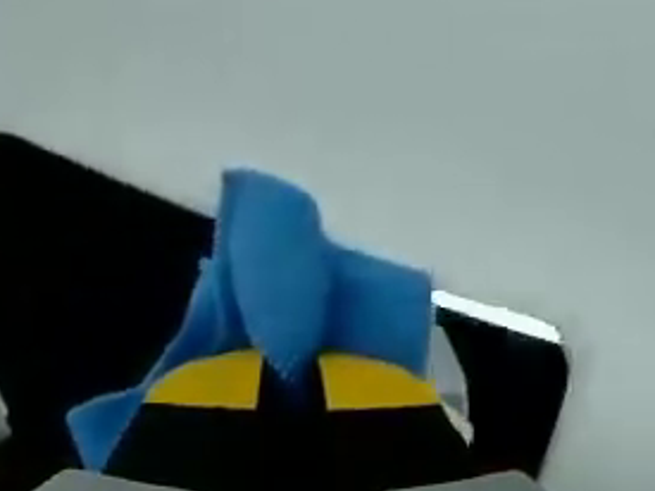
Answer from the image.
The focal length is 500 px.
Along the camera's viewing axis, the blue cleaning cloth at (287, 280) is 4.6 in out.
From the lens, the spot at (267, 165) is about 6.1 in away.
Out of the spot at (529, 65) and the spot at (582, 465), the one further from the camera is the spot at (529, 65).
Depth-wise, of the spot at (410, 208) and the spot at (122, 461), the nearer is the spot at (122, 461).
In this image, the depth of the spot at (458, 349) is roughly 5.2 in.
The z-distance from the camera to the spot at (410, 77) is 6.2 in.
